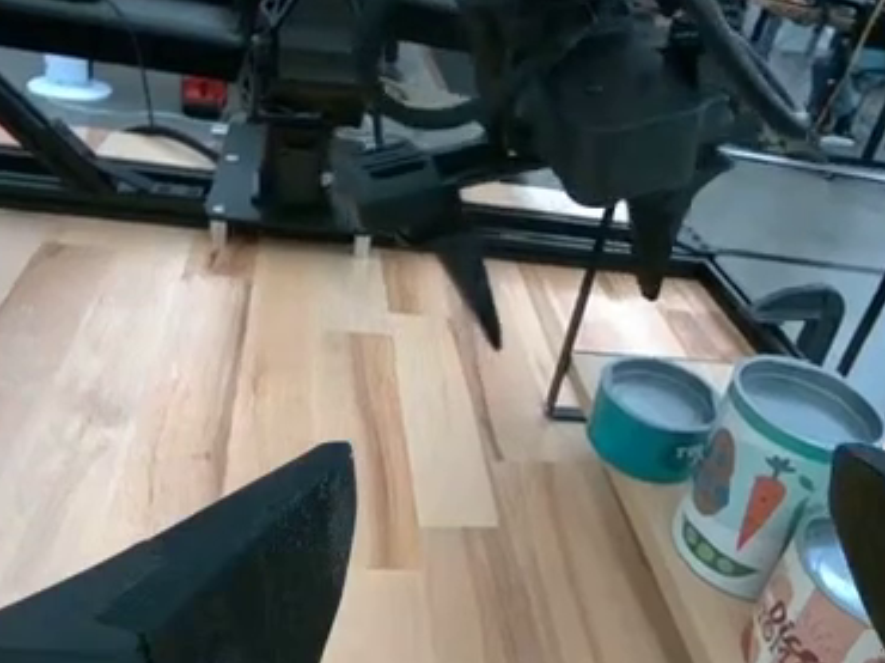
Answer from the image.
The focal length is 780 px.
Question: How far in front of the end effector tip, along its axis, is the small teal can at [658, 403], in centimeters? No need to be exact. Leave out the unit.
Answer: 27

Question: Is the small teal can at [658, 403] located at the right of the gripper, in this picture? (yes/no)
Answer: Yes

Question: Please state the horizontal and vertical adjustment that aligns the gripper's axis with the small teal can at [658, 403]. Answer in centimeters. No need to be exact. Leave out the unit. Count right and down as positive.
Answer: [5, 12]

